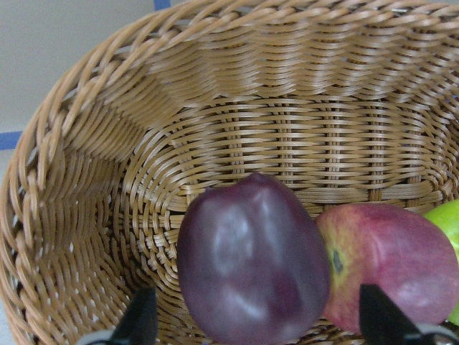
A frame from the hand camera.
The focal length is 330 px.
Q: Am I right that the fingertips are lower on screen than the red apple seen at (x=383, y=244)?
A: Yes
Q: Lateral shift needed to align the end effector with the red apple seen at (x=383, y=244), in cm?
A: right: 6.6
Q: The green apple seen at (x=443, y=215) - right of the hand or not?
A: Yes
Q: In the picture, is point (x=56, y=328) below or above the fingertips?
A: Below
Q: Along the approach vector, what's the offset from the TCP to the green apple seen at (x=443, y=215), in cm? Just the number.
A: 6.0
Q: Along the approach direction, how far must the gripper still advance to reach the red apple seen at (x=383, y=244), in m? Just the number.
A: 0.012
